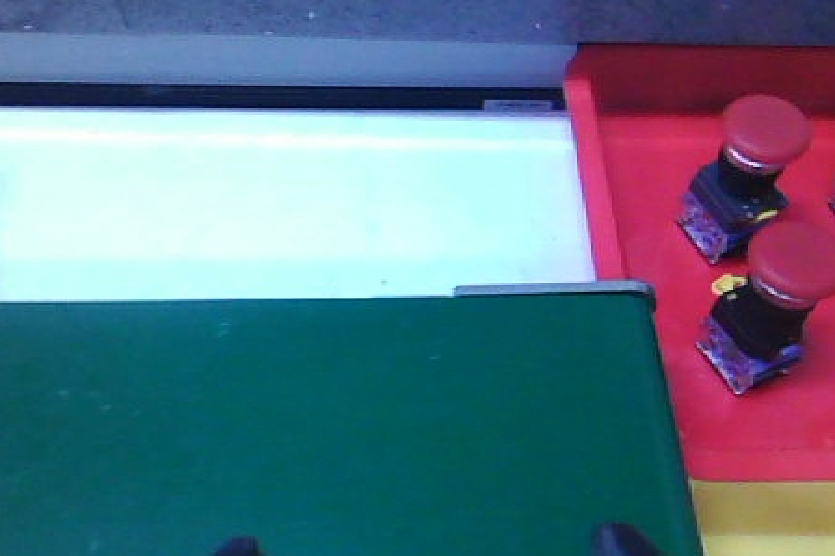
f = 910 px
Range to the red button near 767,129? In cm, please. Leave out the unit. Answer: 39.0
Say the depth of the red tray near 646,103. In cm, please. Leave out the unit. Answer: 49.2
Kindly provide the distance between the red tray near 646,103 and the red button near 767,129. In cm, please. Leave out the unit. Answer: 11.2
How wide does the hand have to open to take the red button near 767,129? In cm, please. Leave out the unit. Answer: 3.5
